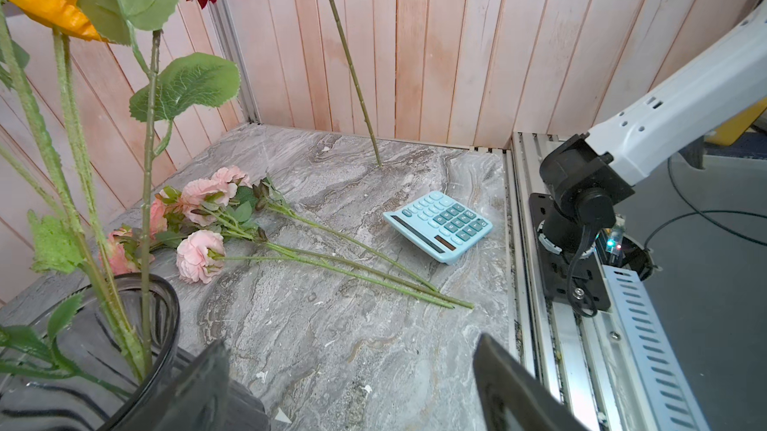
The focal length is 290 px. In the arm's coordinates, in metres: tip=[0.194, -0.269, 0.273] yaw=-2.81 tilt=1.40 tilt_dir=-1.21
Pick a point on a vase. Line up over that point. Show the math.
Vase: pixel (32, 407)
Spot straight below the gripper: below the picture
Error right in the picture ≈ -0.173 m
Error up in the picture ≈ 0.008 m
Picture right, in the arm's axes = (cos(yaw), sin(yaw)) = (cos(-2.81), sin(-2.81)) = (-0.946, -0.326)
Picture up, in the arm's axes = (-sin(yaw), cos(yaw)) = (0.326, -0.946)
Move = error right * picture right + error up * picture up = -0.173 * (-0.946, -0.326) + 0.008 * (0.326, -0.946) = (0.166, 0.049) m
New position = tip + move = (0.194, -0.269) + (0.166, 0.049) = (0.360, -0.220) m
Distance to move = sqrt(0.166^2 + 0.049^2) = 0.173 m
Lined up before moving (within 0.02 m)? 0.173 >= 0.02, so no
